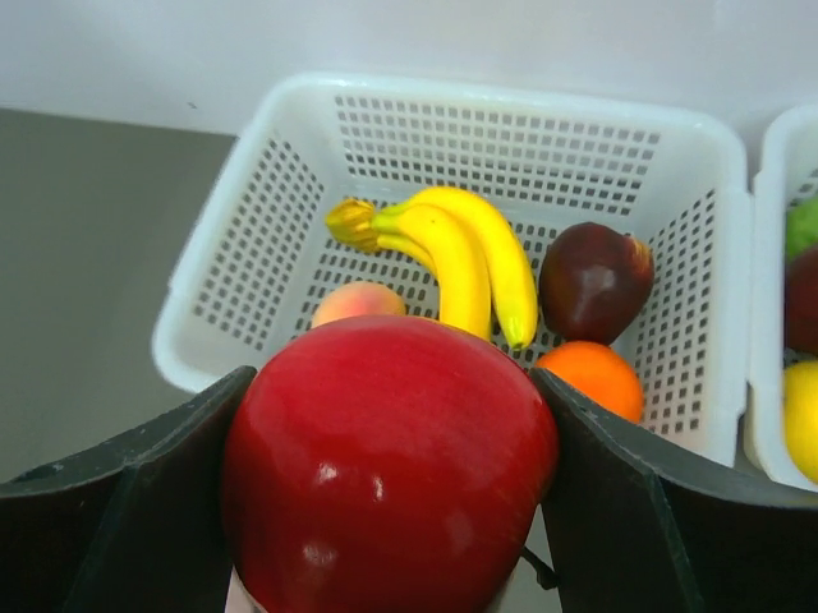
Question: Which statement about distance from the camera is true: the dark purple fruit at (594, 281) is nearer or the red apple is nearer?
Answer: The red apple is nearer

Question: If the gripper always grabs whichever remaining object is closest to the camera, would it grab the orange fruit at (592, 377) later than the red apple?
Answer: Yes

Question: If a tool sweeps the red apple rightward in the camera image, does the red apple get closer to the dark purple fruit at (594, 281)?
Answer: Yes

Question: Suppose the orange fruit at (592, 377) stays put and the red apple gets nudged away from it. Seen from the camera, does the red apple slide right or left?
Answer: Left

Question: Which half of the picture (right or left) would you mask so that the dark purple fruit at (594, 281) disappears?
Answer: Right

